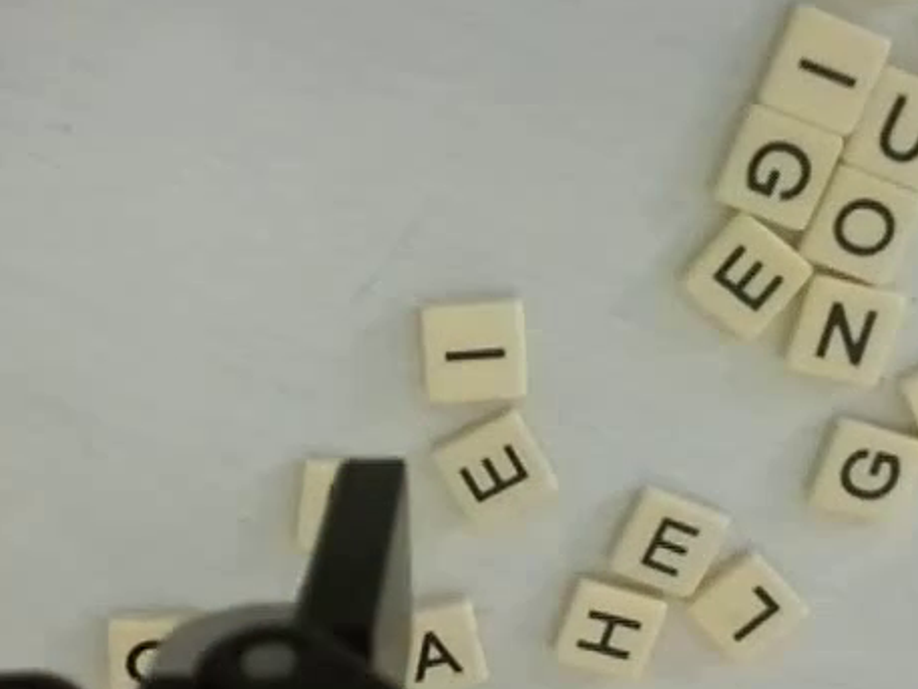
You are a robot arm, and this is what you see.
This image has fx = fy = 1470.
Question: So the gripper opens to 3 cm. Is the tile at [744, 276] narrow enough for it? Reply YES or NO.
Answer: YES

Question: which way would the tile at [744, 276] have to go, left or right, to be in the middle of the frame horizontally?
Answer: Left

